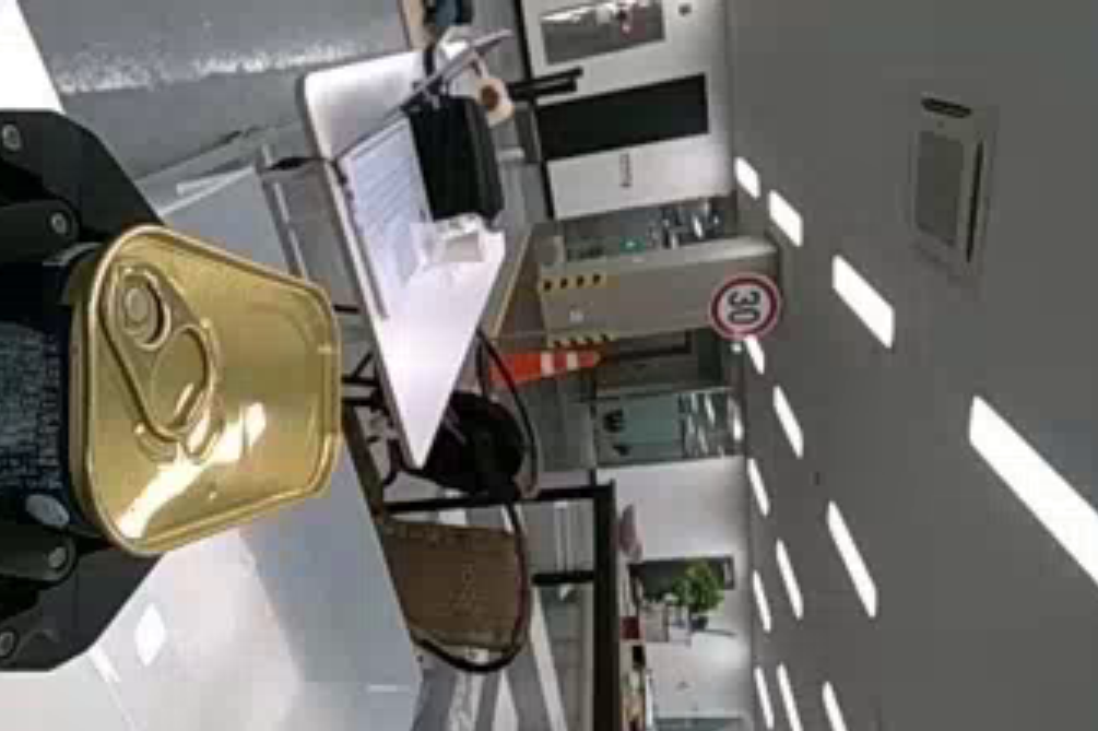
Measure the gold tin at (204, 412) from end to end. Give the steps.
Physical span ≈ 6.0 cm
Opposite edges: (201, 242), (207, 534)
Span in pixels = √((207 − 201)² + (534 − 242)²) = 292 px
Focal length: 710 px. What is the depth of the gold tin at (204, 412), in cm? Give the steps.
Depth = focal length × physical span ÷ span in pixels = 710 × 6.0 ÷ 292 = 14.6 cm
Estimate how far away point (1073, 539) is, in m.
2.837
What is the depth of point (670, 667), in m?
8.906
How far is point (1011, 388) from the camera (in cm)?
323.0
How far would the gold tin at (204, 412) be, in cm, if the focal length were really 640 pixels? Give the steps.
Depth = focal length × physical span ÷ span in pixels = 640 × 6.0 ÷ 292 = 13.2 cm
